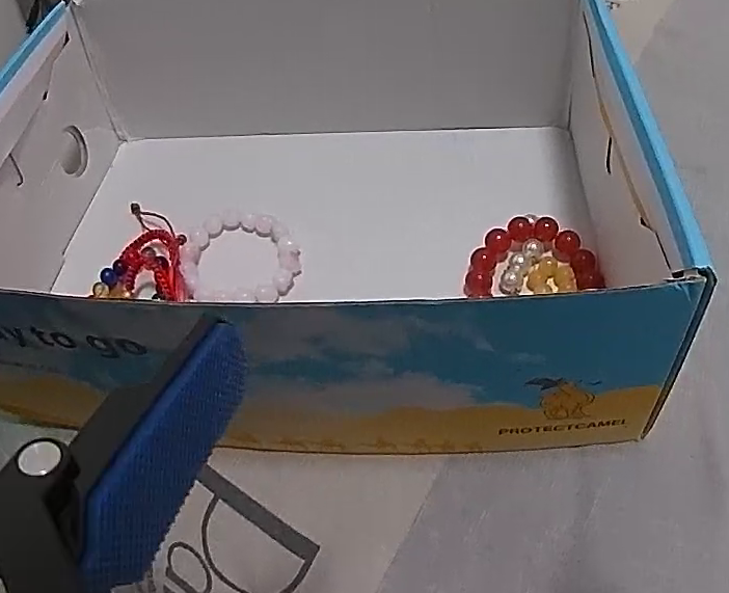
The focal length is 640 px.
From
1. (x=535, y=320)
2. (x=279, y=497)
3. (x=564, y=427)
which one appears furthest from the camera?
(x=279, y=497)

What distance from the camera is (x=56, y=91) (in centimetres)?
36.6

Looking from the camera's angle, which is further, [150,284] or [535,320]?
[150,284]

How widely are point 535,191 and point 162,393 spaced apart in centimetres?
31.3

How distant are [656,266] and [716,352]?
0.098 m

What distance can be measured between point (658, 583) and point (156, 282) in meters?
0.293

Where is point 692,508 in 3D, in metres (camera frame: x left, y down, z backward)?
(-0.133, 0.099, -0.241)

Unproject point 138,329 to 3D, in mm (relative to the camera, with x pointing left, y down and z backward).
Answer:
(80, 15, -217)

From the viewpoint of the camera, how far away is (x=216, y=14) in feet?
1.197

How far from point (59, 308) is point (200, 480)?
11.6 cm

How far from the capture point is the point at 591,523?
249mm

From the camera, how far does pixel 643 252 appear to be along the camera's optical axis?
0.237 metres

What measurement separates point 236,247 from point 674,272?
25.0cm

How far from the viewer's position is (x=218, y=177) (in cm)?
41.3

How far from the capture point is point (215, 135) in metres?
0.439

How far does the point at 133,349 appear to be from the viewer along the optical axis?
0.230 meters

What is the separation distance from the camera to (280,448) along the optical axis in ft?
0.952

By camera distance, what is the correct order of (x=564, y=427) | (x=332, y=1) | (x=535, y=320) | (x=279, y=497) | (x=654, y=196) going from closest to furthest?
(x=535, y=320)
(x=654, y=196)
(x=564, y=427)
(x=279, y=497)
(x=332, y=1)

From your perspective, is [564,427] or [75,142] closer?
[564,427]

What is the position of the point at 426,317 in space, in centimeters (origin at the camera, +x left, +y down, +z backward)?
(-1.9, 0.6, -19.5)

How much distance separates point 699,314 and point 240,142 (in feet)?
1.086

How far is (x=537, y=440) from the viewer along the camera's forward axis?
268 mm

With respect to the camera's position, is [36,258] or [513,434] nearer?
[513,434]
